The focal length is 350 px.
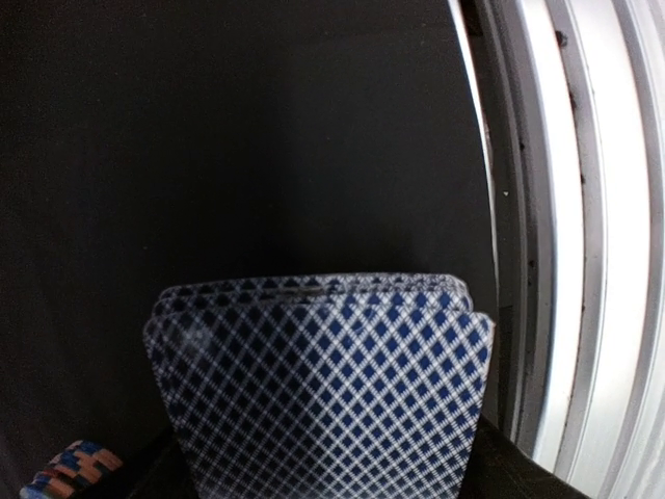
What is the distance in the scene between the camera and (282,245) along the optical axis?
0.086 m

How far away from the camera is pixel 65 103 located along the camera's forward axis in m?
0.084

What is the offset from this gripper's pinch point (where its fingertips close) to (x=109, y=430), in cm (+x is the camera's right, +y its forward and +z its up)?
(-8.0, 0.6, -1.6)

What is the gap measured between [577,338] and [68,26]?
0.626 feet

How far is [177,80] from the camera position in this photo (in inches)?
3.23

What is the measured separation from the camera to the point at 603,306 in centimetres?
8.3

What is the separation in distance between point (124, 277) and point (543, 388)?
0.129 meters

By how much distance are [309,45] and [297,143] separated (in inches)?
1.03

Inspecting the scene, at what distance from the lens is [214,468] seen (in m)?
0.066

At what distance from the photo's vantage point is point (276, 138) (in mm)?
83

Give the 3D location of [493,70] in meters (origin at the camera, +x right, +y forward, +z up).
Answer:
(0.043, 0.078, 0.045)

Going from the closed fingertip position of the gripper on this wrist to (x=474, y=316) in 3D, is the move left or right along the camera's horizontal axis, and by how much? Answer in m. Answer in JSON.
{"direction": "right", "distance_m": 0.025}

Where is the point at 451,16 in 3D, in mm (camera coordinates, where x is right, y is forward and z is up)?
(32, 75, 60)

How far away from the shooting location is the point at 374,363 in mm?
60

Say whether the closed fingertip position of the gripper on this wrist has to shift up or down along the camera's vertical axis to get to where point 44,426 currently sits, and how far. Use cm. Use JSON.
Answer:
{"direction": "down", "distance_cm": 2.6}

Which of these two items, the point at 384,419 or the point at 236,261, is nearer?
the point at 384,419

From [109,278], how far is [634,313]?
16.3 cm

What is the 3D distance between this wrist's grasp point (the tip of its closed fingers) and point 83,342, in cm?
8.4

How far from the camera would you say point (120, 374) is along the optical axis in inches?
3.75

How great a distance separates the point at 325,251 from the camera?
0.281 ft

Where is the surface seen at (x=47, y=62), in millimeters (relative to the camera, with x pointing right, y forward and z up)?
(-96, 83, 62)

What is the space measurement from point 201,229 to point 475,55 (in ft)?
0.277

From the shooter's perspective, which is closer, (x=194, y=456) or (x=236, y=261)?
(x=194, y=456)

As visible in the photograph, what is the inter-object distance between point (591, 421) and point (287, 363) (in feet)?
0.358

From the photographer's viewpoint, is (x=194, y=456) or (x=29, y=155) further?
(x=29, y=155)
